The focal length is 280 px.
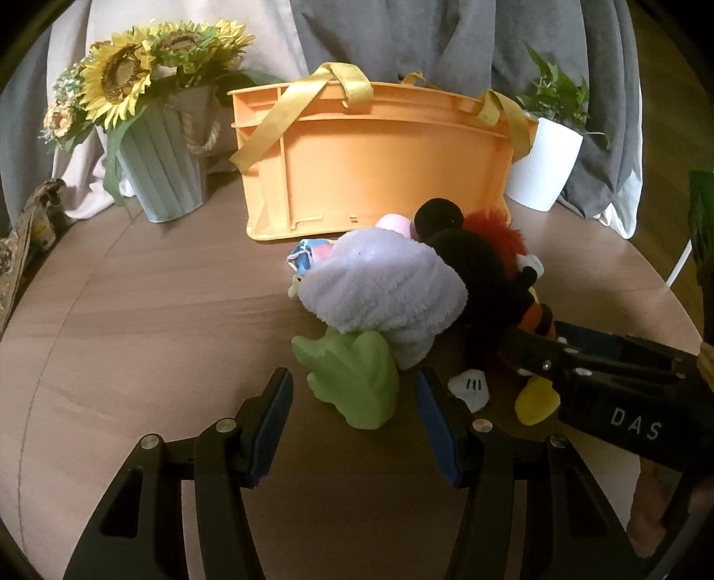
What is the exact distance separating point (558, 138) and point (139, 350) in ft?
1.74

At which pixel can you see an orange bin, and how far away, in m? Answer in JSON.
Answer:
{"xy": [375, 156], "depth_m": 0.205}

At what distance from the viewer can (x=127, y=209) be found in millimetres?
310

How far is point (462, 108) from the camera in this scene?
17.3cm

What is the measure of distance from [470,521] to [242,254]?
0.806ft

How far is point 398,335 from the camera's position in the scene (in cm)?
12.3

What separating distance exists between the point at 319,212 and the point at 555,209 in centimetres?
43.1

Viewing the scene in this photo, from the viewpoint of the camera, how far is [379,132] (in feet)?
0.62

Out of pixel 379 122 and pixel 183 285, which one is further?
pixel 183 285

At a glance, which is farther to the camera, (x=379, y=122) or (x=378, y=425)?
(x=379, y=122)

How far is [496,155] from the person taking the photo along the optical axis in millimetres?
215

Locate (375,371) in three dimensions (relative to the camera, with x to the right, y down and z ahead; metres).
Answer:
(0.009, 0.028, 0.109)

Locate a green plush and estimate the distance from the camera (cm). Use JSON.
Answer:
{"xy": [352, 379], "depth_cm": 11.1}

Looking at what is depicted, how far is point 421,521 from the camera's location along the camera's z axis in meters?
0.10

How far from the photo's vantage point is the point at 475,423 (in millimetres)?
75

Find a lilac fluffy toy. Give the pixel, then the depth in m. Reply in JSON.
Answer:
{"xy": [383, 285], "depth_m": 0.111}

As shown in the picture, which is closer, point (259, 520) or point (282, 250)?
point (259, 520)

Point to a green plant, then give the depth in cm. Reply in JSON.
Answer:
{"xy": [542, 167], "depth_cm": 29.9}

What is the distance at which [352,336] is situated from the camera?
0.382 feet

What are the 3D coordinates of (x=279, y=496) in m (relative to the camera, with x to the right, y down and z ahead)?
(-0.035, 0.093, 0.104)

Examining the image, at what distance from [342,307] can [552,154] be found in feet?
1.31
